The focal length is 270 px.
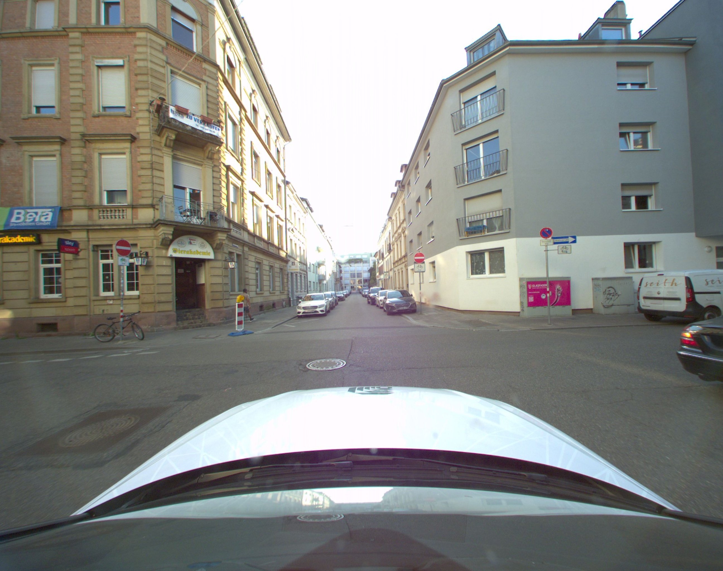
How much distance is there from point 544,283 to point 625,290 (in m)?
3.58

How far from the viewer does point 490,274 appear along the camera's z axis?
1291cm

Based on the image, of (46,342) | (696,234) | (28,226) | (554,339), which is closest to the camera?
(554,339)

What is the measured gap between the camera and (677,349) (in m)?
3.91

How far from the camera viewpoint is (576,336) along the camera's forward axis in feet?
24.4

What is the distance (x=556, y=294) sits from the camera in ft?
37.5

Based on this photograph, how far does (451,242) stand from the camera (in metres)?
14.5

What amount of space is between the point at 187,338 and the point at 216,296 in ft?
11.4

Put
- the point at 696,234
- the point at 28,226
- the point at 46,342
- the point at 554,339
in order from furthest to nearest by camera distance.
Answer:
the point at 696,234 → the point at 28,226 → the point at 46,342 → the point at 554,339

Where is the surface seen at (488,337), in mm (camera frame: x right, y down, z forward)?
(3466, 1513, 7702)

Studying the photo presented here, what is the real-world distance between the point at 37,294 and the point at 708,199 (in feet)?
94.2

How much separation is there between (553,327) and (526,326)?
831 mm

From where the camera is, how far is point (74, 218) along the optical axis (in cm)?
1121

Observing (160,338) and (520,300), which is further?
(520,300)

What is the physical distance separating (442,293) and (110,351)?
14.8 m

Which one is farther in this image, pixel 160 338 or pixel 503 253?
pixel 503 253

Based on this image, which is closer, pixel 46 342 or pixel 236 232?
pixel 46 342

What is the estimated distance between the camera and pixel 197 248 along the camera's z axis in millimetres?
12329

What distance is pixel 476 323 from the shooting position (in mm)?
10550

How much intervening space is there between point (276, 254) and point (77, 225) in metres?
11.8

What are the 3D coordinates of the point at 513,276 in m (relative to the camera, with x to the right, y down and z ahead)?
(6.48, -0.31, 11.93)

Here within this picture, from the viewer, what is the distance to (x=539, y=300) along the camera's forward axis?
1139cm

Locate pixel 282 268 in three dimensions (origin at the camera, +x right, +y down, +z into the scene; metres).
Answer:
(-7.79, -1.40, 24.97)
